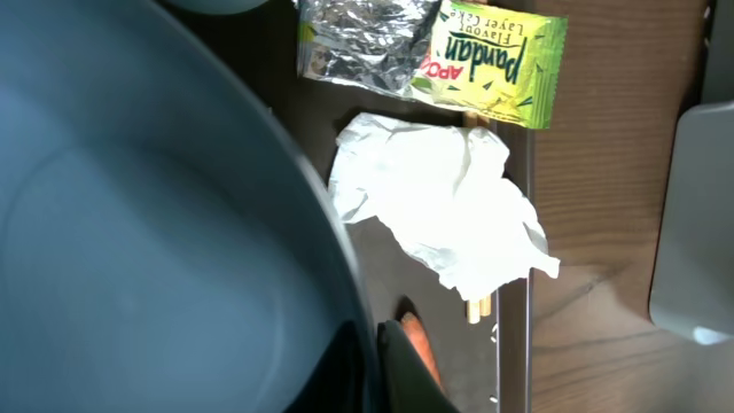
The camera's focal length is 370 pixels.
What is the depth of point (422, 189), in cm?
18.5
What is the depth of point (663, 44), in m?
0.24
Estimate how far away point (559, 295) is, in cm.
25.6
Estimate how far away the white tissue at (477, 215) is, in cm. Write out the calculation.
Physical span ≈ 13.3 cm
Edges: (344, 130), (558, 268)
Apparent span = √((558 - 344)² + (268 - 130)²) = 255 px
Distance from the camera = focal length × physical span / apparent span = 370 × 13.3 / 255 = 19.3 cm
